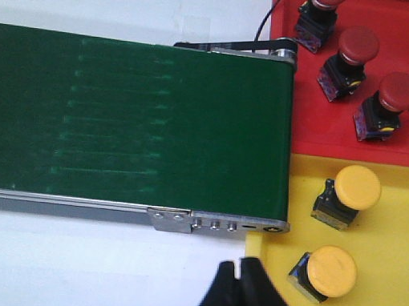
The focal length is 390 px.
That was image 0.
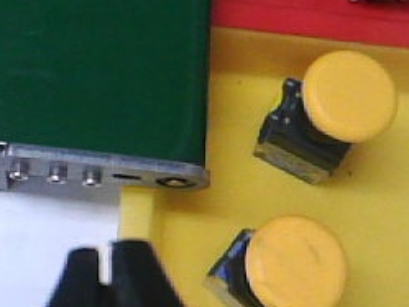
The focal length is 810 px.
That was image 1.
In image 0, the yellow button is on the right.
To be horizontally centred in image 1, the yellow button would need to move left.
